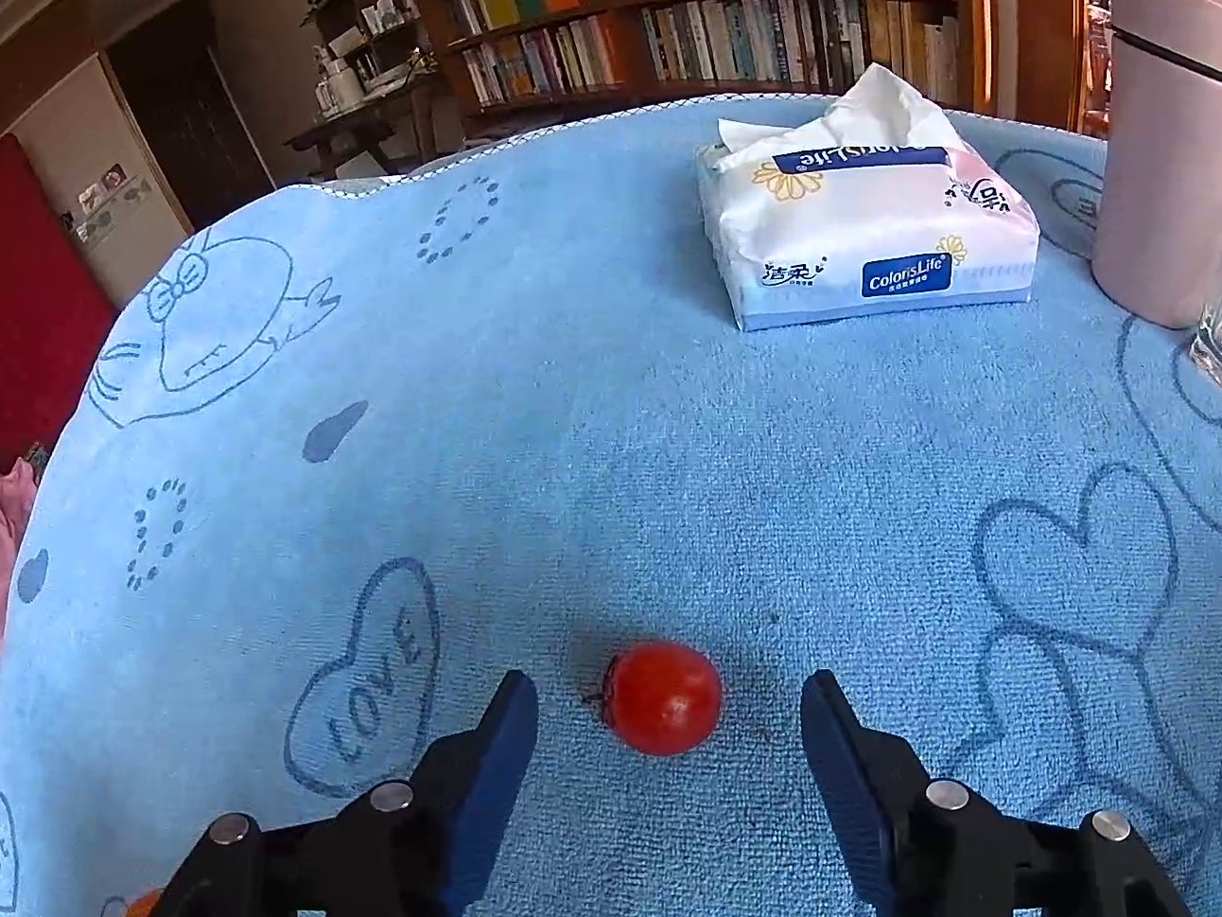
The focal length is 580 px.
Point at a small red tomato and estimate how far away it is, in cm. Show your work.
Location: (664, 696)
Edges: (602, 699), (722, 699)
Apparent size = 722 - 602 = 120 px
True size ≈ 2.7 cm
Depth = focal length * true size / apparent size = 580 * 2.7 / 120 = 13.1 cm
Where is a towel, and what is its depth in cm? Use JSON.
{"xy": [672, 449], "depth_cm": 18.1}
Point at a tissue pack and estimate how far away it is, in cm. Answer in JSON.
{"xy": [870, 231], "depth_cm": 17.2}
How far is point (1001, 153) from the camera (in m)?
0.24
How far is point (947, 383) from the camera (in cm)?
17.4
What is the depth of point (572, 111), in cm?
130.1
